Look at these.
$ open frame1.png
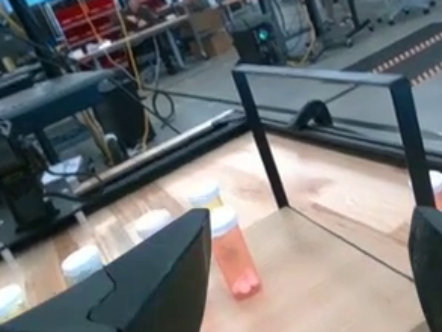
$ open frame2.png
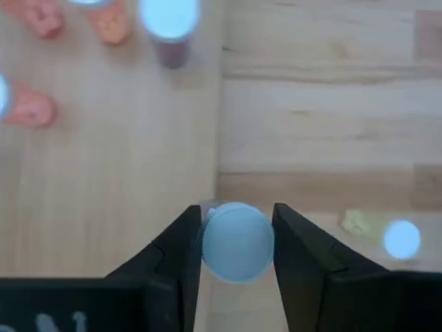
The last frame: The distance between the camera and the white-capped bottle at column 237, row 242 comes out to 9.9 cm.
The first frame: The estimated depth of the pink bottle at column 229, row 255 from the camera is 35.4 cm.
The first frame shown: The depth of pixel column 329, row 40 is 432.3 cm.
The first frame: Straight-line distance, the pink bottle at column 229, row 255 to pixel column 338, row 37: 428.3 cm.
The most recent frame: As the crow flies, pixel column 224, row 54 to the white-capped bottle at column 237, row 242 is 18.9 cm.
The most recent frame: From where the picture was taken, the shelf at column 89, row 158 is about 19.7 cm away.
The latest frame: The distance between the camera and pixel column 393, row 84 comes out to 27.2 cm.
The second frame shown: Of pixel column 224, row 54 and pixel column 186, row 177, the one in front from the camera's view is pixel column 186, row 177.
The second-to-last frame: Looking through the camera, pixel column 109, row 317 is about 6.3 cm away.
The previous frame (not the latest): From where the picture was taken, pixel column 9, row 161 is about 67.6 cm away.
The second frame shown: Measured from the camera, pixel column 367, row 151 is 27.3 cm away.
